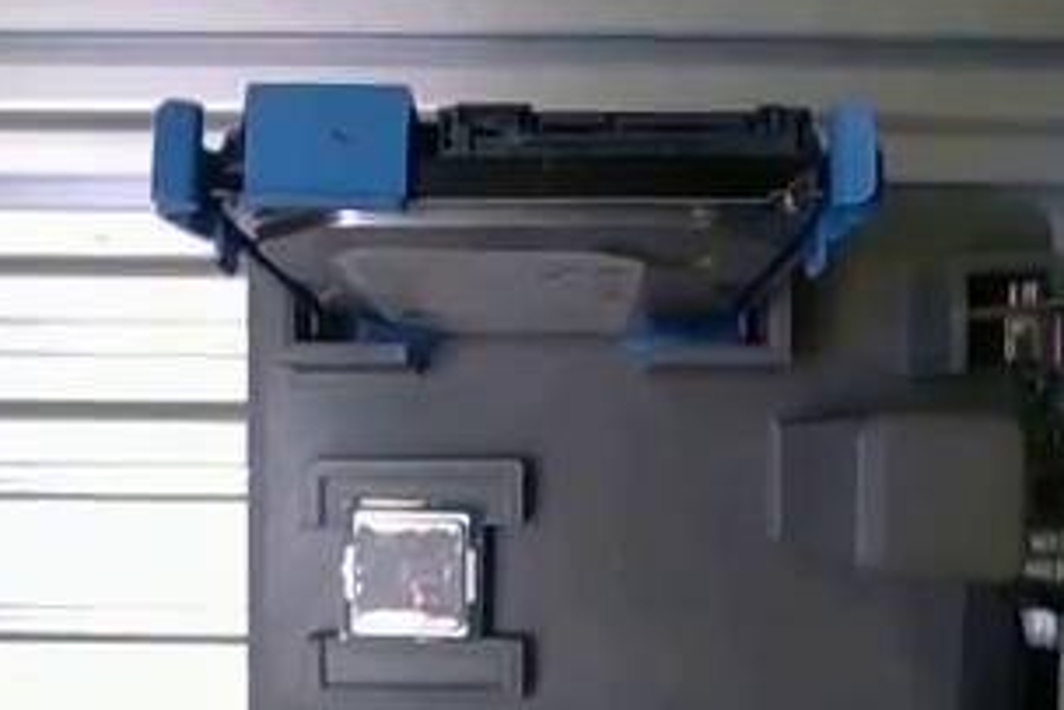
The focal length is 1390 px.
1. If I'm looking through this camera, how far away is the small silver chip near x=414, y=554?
0.360 meters
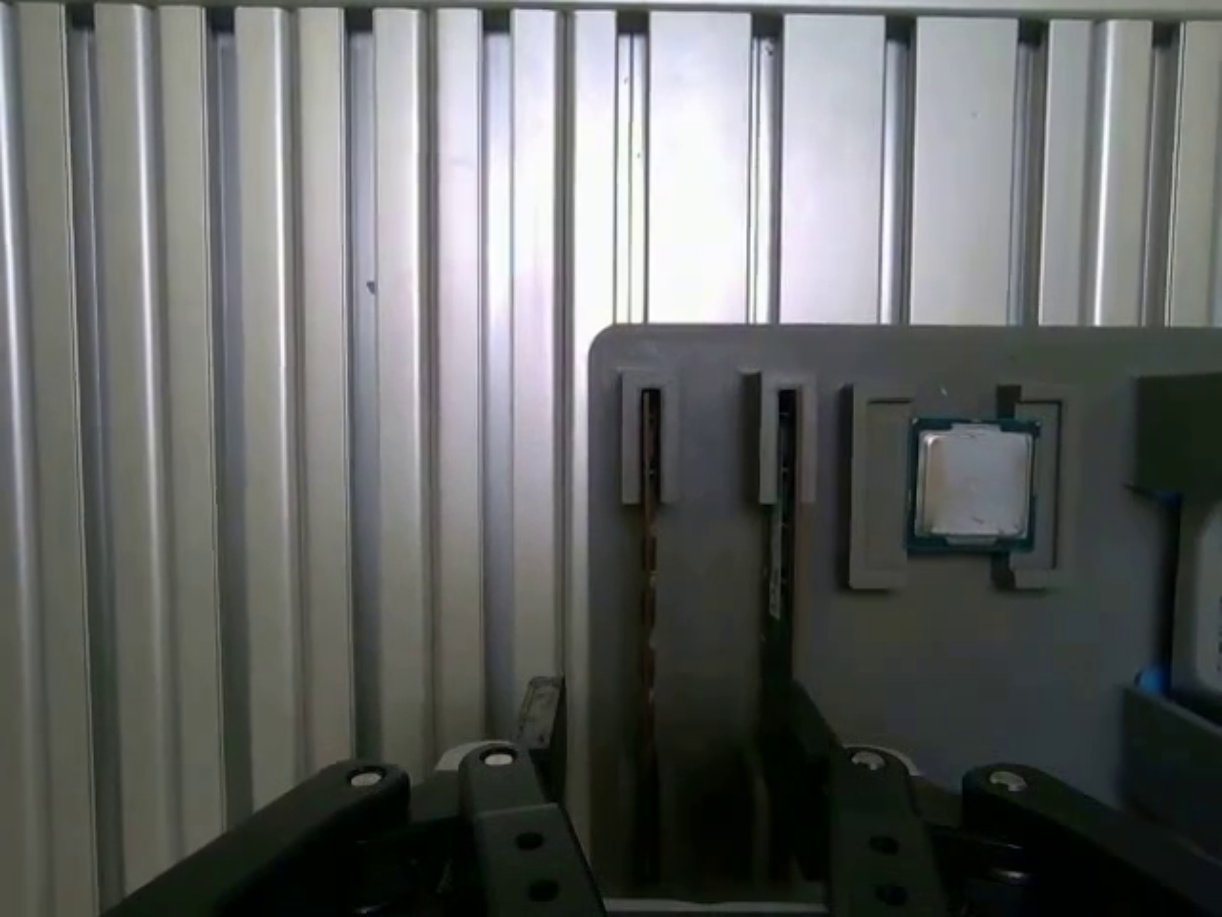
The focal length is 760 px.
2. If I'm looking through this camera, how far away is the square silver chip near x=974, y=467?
0.207 meters
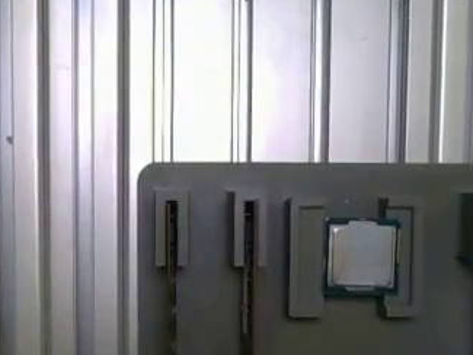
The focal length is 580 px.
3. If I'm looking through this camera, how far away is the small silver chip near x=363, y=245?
0.273 meters
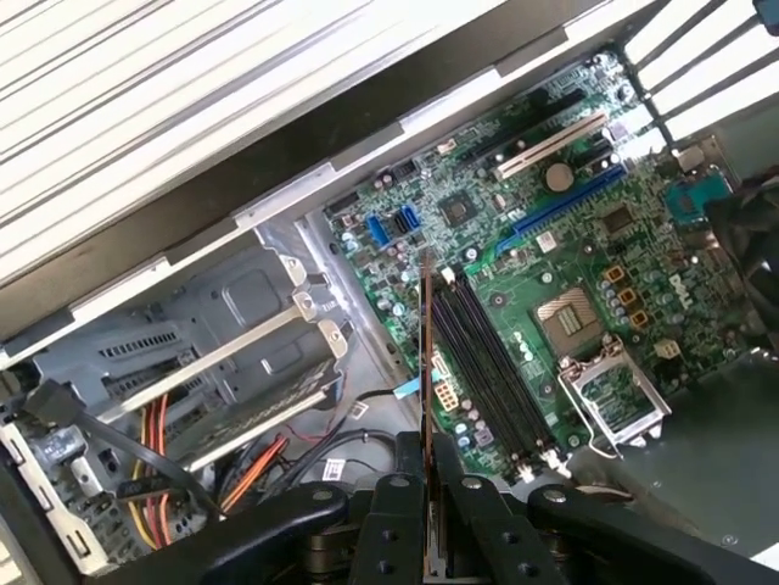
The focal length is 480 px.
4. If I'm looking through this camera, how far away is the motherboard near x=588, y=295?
0.347 meters
